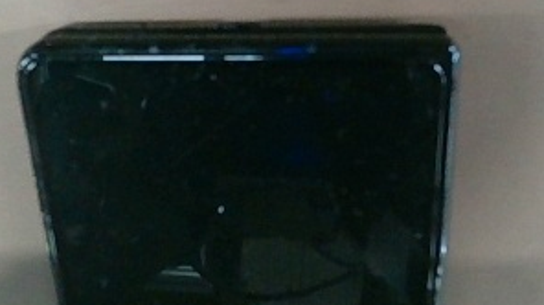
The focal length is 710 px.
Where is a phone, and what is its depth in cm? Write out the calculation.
Pixel: (241, 179)
Edges: (56, 280), (438, 280)
Span in the image = 438 - 56 = 382 px
Actual span ≈ 7.0 cm
Depth = focal length × actual span / span in the image = 710 × 7.0 / 382 = 13.0 cm
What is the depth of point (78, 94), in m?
0.118
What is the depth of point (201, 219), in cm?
12.6
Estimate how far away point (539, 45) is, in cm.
12.9
